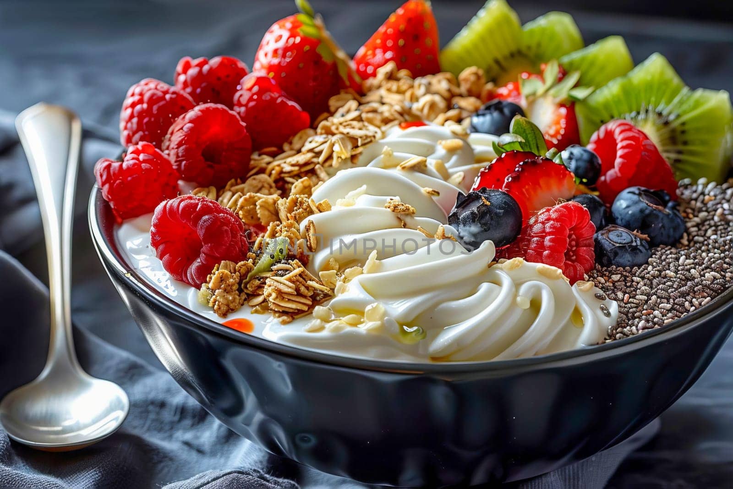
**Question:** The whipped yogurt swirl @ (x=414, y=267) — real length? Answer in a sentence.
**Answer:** It's about 110 millimeters long.

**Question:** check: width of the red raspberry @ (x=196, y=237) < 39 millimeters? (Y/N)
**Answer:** Y.

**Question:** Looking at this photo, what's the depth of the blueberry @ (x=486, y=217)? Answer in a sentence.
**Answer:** It's 258 millimeters away.

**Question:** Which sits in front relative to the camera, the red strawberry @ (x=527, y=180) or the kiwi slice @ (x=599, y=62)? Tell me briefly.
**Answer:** the red strawberry

